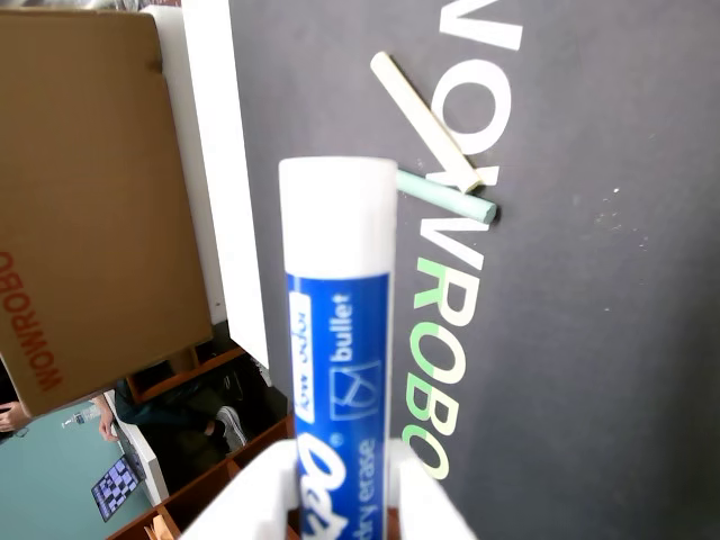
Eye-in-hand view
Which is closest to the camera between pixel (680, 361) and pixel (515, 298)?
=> Pixel (680, 361)
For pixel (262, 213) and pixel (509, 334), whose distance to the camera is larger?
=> Pixel (262, 213)
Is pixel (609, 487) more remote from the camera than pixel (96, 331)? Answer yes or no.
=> No
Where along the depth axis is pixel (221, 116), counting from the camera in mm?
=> 328 millimeters
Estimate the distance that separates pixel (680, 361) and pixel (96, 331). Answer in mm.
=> 515 millimeters
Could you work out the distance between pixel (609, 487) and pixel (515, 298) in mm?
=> 99 millimeters
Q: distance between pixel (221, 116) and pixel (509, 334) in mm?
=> 283 millimeters
